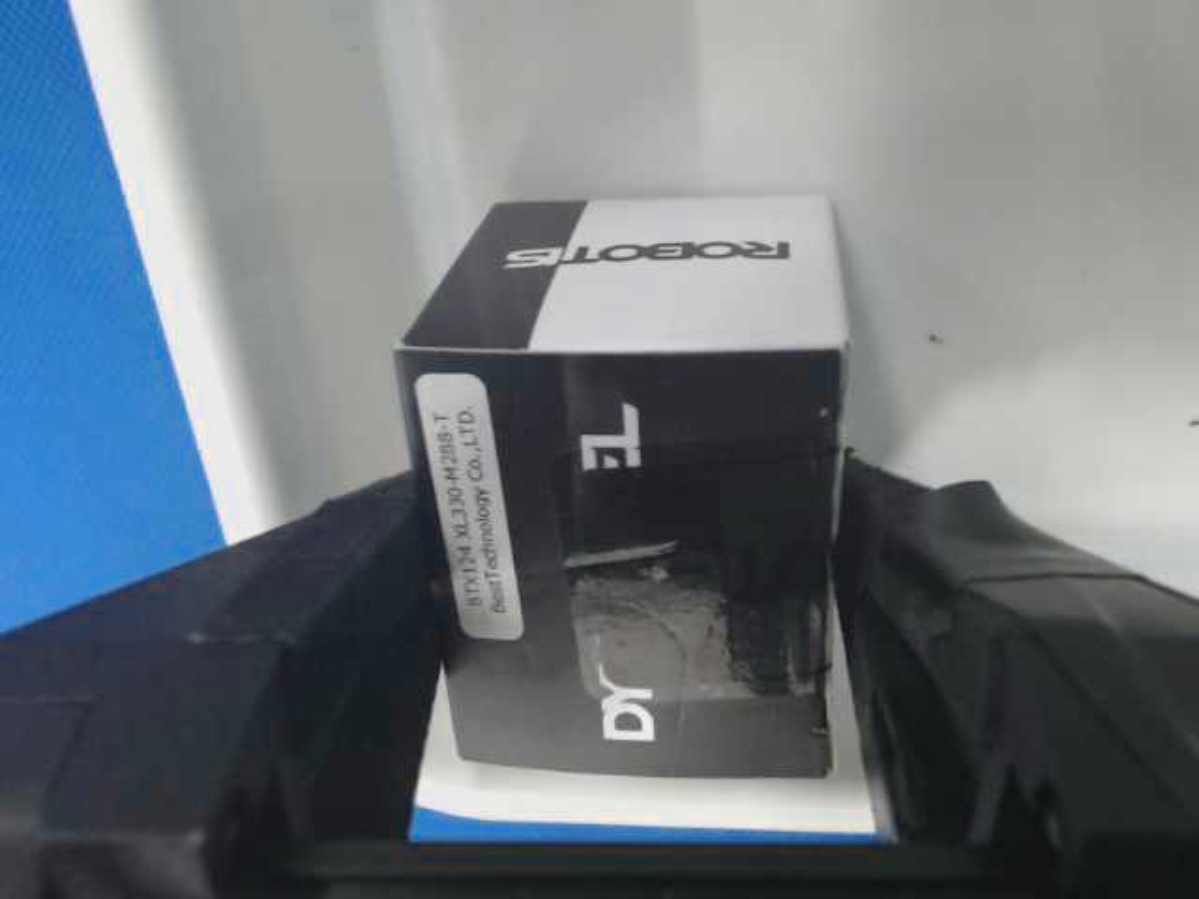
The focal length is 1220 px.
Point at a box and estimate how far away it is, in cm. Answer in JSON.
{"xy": [622, 366], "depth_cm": 12.9}
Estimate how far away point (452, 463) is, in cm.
13.8
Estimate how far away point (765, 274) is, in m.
0.15
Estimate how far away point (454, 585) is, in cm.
14.7
